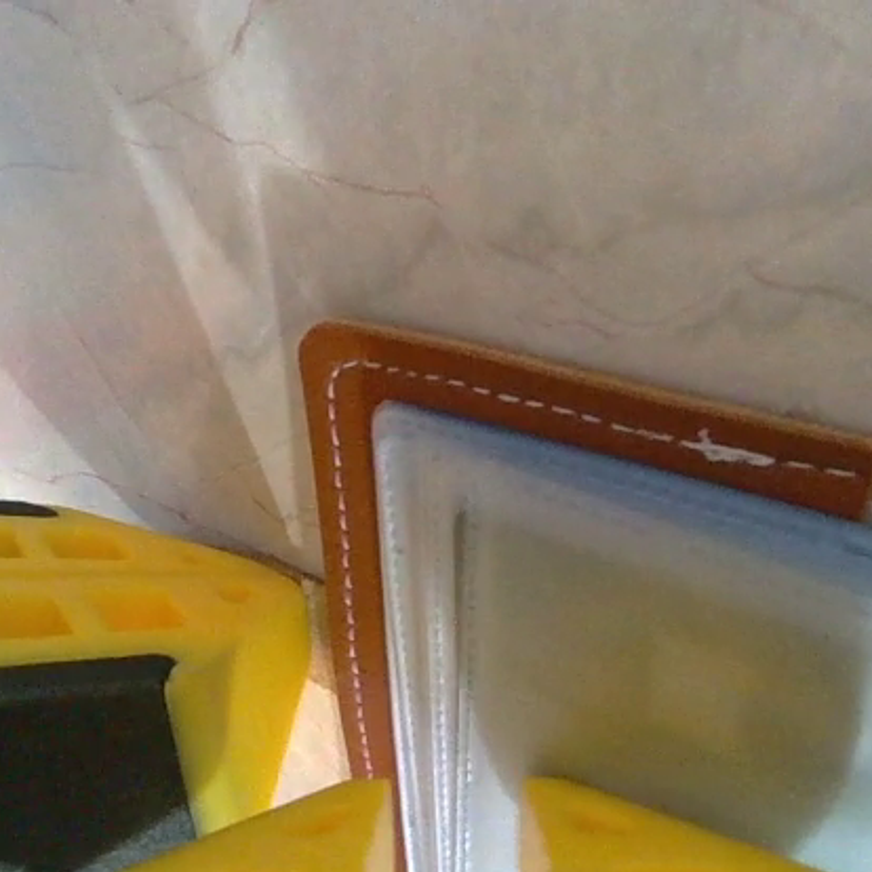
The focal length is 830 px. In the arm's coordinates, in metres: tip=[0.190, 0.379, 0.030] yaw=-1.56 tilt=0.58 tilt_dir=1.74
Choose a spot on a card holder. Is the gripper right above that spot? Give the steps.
Card holder: at (860, 700)
Where the gripper would land: (494, 767)
Error right in the image ≈ 0.034 m
Error up in the image ≈ 0.030 m
Image right, in the arm's axes = (cos(yaw), sin(yaw)) = (cos(-1.56), sin(-1.56)) = (0.011, -1.000)
Image up, in the arm's axes = (-sin(yaw), cos(yaw)) = (1.000, 0.011)
Move = error right · image right + error up · image up = 0.034 · (0.011, -1.000) + 0.030 · (1.000, 0.011) = (0.030, -0.034) m
New position = tip + move = (0.190, 0.379) + (0.030, -0.034) = (0.220, 0.345) m
Length of the move = √(0.030² + (-0.034)²) = 0.045 m
Lined up (within 0.02 m)? 0.045 ≥ 0.02, so no
